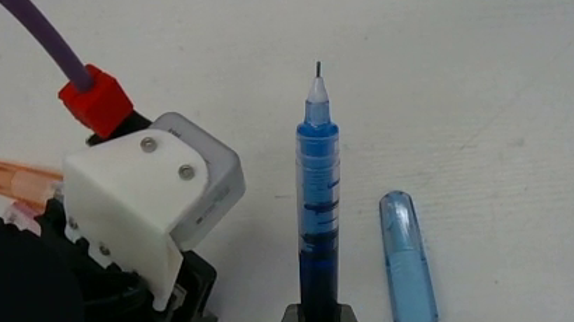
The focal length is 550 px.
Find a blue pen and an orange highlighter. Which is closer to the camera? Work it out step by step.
Blue pen: pixel (315, 133), depth ≈ 11.4 cm
Orange highlighter: pixel (32, 185), depth ≈ 37.9 cm
Compare the depths: 11.4 < 37.9
Closer: blue pen
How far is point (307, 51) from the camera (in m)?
0.36
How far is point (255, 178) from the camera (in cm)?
36.4
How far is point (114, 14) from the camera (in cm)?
38.7
